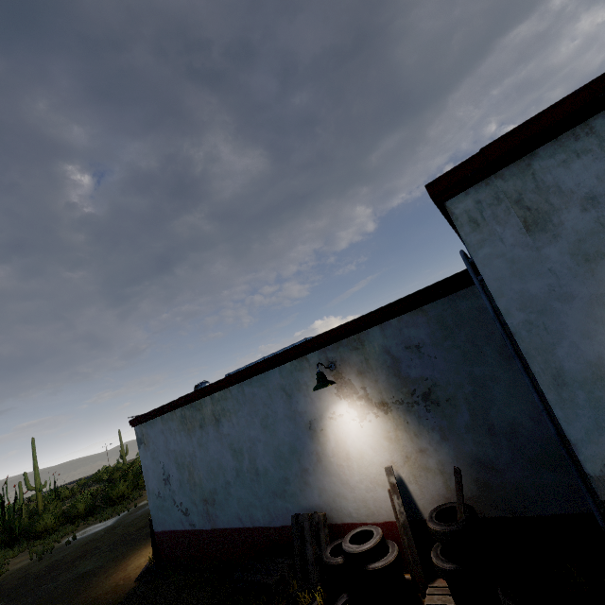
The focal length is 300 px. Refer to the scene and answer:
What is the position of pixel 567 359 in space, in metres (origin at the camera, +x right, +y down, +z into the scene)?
(2.39, 0.52, 2.72)

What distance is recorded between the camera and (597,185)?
2627 mm

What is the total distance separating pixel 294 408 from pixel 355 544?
97.5 inches

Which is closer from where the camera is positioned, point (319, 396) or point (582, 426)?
point (582, 426)

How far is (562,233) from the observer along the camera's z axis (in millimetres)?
2754

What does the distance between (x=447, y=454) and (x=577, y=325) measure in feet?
9.74

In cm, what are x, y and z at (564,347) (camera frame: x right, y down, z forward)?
(237, 41, 274)

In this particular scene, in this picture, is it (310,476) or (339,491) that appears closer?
(339,491)

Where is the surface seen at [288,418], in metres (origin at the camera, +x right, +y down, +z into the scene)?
(-0.29, 2.47, 6.46)

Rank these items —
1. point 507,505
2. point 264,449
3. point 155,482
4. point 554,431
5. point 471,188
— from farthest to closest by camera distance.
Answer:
point 155,482, point 264,449, point 507,505, point 554,431, point 471,188

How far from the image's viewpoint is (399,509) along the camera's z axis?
4.92 m

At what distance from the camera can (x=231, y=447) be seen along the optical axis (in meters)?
7.45

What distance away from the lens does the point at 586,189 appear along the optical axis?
105 inches

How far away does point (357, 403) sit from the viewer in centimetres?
557

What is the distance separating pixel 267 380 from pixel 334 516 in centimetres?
293

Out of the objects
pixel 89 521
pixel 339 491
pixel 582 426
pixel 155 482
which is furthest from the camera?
pixel 89 521

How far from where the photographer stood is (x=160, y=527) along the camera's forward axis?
9.12 m

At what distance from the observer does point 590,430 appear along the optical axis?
2633 mm

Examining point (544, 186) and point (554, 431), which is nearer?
point (544, 186)

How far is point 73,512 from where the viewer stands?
23938 mm

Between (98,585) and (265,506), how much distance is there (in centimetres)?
705

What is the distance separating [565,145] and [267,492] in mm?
7656

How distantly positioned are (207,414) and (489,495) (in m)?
6.32
